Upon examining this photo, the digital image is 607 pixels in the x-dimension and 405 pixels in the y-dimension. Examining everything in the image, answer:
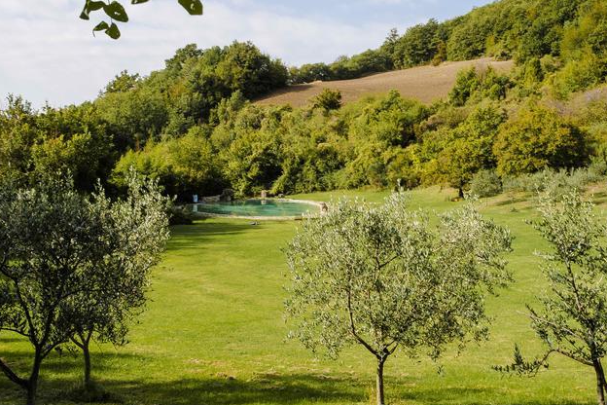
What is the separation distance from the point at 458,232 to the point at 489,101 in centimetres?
5791

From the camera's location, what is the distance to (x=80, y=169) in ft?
168

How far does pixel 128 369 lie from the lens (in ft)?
59.5

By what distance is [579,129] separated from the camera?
46741 millimetres

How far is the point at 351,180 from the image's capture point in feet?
227

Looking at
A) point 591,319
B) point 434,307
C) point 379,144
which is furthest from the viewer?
point 379,144

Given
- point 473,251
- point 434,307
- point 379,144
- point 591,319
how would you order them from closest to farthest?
point 591,319, point 434,307, point 473,251, point 379,144

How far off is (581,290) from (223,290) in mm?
24294

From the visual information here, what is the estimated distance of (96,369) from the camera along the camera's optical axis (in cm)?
1816

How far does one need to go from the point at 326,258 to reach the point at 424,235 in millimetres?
2863

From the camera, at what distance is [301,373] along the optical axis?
18219 mm

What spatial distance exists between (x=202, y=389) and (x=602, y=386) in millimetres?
11518

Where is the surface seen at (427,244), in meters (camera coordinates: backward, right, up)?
(-14.15, 3.51, -1.18)

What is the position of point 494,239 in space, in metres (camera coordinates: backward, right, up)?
(-18.21, 7.00, -1.33)

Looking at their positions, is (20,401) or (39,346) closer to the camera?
(39,346)

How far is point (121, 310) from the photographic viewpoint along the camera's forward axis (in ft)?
45.3

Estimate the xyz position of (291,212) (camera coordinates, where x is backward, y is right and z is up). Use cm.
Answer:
(-6028, -130, -117)

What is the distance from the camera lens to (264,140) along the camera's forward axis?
3090 inches

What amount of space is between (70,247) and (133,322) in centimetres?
1384

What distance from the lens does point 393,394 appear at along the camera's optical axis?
1556 centimetres

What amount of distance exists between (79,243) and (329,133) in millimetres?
69235

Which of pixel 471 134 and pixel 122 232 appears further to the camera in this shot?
pixel 471 134

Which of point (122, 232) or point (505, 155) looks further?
point (505, 155)
